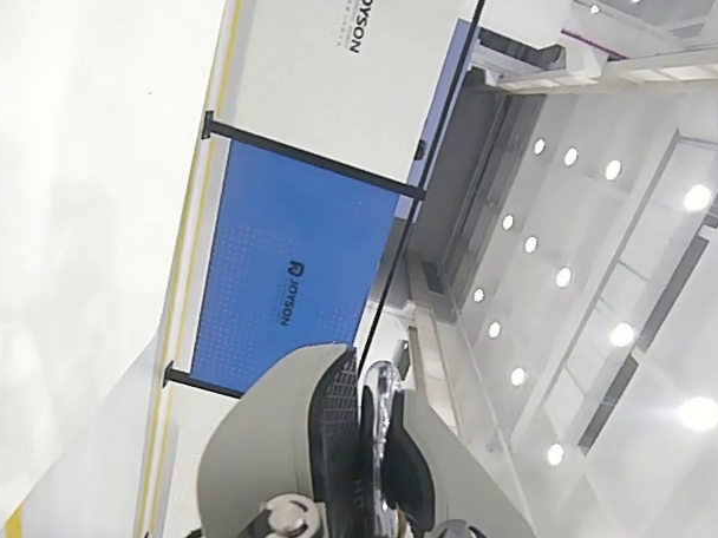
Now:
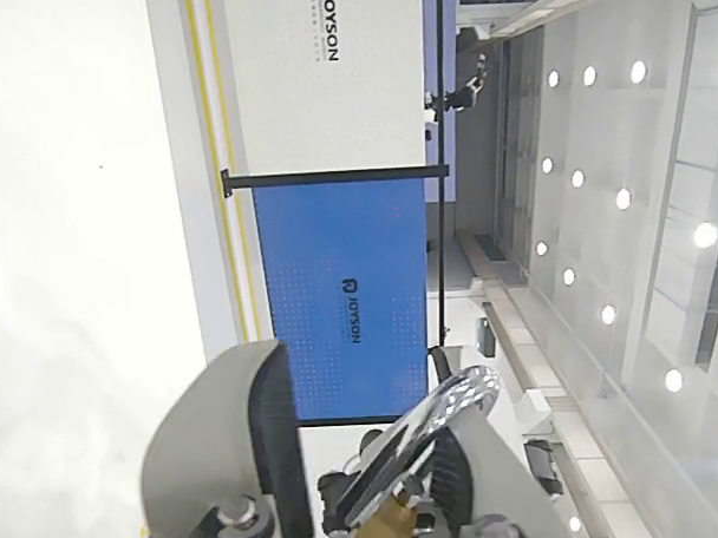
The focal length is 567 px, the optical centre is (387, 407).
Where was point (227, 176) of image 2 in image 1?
[211, 118]
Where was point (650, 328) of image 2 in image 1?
[549, 401]
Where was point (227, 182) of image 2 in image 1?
[209, 124]
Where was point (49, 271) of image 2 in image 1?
[79, 181]
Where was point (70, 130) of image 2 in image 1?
[142, 52]
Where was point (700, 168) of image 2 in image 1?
[636, 274]
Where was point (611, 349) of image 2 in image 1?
[510, 408]
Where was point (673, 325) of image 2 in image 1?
[570, 404]
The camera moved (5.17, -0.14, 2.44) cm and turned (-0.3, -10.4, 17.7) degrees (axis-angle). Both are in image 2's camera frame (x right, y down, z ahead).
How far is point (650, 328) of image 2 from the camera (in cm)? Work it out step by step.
Match in image 1: (549, 401)
Lens distortion: small
With the camera's turn undone = (549, 401) rotated by (0.3, 10.4, -17.7) degrees = (655, 328)
Disparity in x = 655 - 650 = 5 px, too small to triangulate
Estimated depth ≈ 617.3 cm
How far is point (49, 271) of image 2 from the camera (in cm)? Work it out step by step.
Match in image 1: (79, 181)
Lens distortion: too large to triangulate
Estimated depth ≈ 34.2 cm
